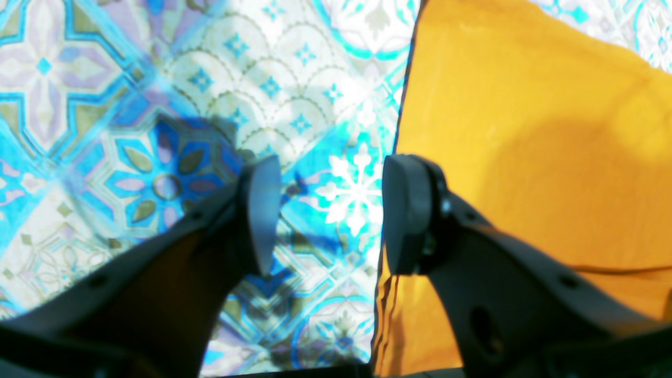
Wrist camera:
### Is pixel (475, 32) or is pixel (543, 197) the farther one from the camera?
pixel (543, 197)

### Is pixel (581, 87) or is pixel (88, 197) the farther one from the camera?
pixel (581, 87)

### Is pixel (156, 279) or is pixel (578, 19) the farther one from the camera?
pixel (578, 19)

### Distance of pixel (197, 259) from the lens? I need it in cm. Just the number.
7.7

### How far is pixel (197, 259) located from pixel (578, 19)? I need it in cm. Just the number.
27.0

### Compute the norm of the vector from pixel (475, 32) to pixel (88, 197). I need it in cm. Just the number.
26.5

